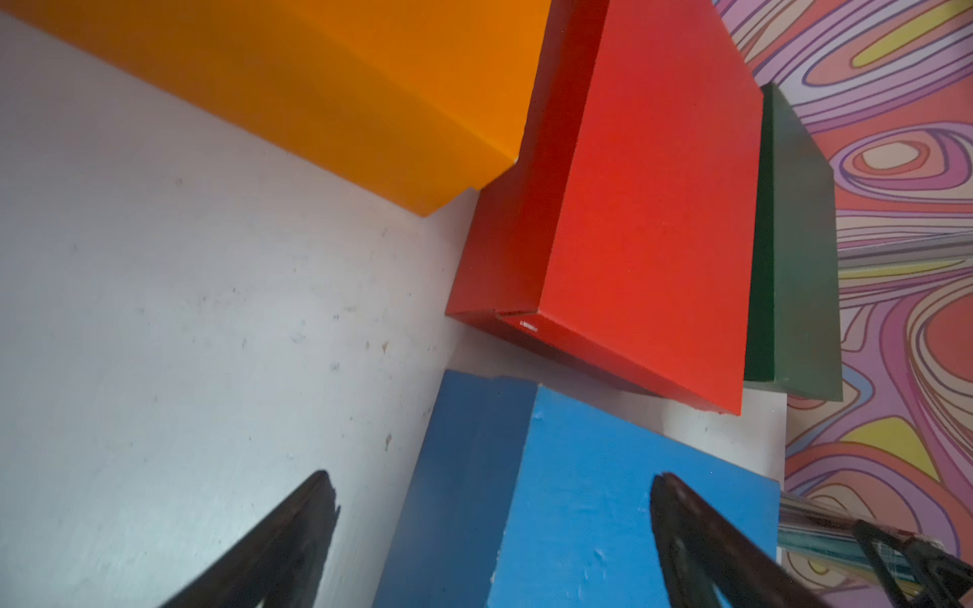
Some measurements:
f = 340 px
Given that the orange box near (383, 87) won't move, must the red box near (603, 273) go left or right to reach it?
1. left
2. right
1. left
Does a forward move of 50 millimetres leave the gripper's fingertips short of the orange box near (383, 87)?
1. No
2. Yes
2. Yes
With respect to the image's vertical axis, is the red box near (603, 273) displaced down or up from the orange box near (383, 87)?
1. down
2. up
1. down
